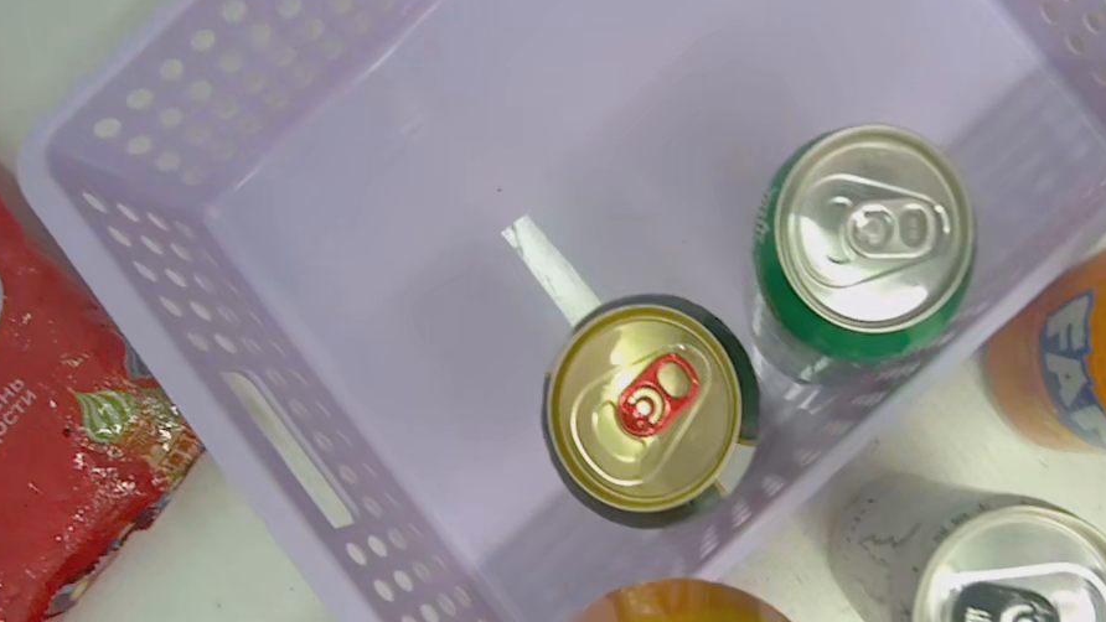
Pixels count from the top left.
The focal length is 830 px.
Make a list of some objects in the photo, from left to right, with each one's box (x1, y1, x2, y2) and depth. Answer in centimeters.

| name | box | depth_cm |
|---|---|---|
| gold can | [543, 296, 759, 528] | 24.2 |
| green can | [753, 125, 976, 380] | 23.8 |

